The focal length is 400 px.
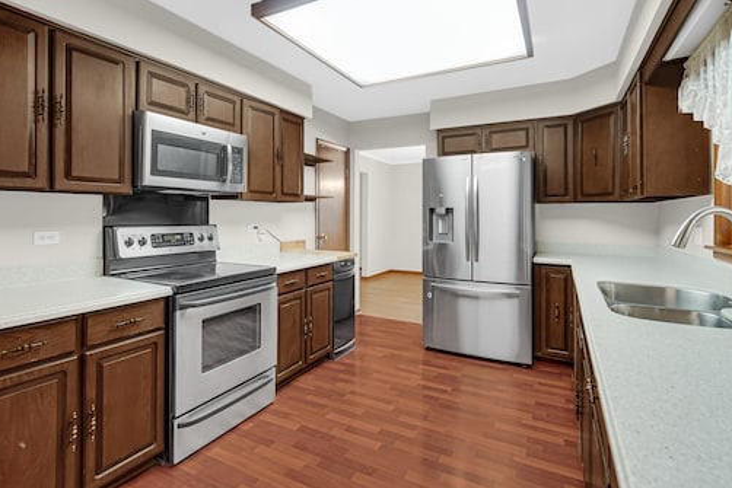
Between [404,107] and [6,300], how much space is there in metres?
3.62

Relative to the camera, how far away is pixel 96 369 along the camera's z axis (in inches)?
65.6

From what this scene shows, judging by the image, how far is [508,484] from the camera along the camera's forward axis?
1945 millimetres

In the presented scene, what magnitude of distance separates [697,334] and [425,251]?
2.47 metres

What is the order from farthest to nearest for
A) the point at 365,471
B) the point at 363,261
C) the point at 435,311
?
the point at 363,261 → the point at 435,311 → the point at 365,471

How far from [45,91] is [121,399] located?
1.45 metres

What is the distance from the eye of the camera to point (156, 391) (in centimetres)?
193

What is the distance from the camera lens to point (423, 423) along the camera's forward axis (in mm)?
2460

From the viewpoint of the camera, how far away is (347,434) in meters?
2.32

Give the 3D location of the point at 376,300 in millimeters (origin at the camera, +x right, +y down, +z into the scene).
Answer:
(141, 794, 5748)

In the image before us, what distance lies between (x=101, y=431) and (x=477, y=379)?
2432mm

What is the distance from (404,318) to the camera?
15.8 ft

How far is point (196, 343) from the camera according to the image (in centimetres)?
204

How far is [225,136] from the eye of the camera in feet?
8.29

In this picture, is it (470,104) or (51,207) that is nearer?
(51,207)

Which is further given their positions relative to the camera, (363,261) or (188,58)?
(363,261)

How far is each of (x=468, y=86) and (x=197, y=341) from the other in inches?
120

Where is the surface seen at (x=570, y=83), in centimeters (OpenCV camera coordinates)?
(178, -141, 345)

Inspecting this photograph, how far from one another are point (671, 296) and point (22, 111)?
314 centimetres

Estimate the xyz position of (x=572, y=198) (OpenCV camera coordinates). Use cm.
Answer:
(183, -42, 358)

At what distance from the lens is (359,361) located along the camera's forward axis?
3395 mm

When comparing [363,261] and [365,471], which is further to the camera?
[363,261]

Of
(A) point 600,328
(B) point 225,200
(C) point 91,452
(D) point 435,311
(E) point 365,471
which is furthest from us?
(D) point 435,311
